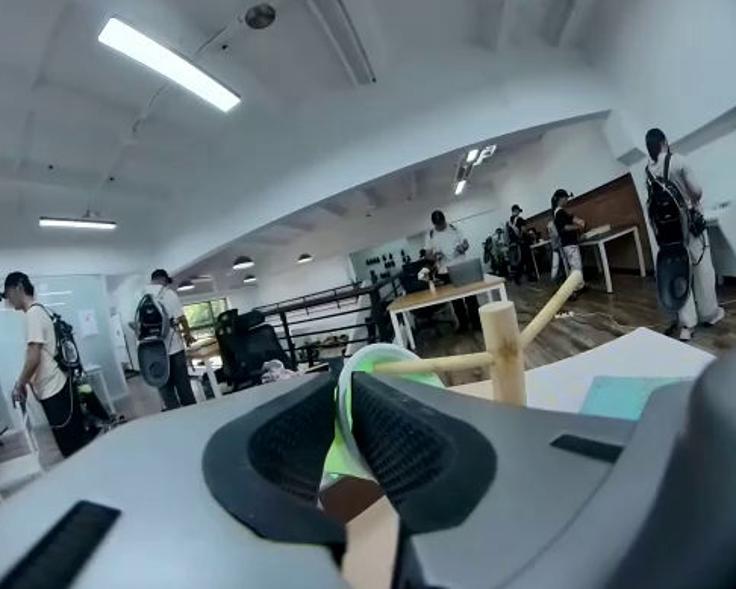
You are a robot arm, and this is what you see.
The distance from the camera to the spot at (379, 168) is 102 inches.
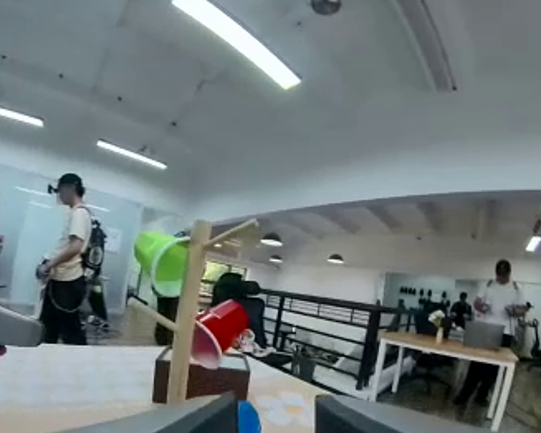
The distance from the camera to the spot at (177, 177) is 238 inches.
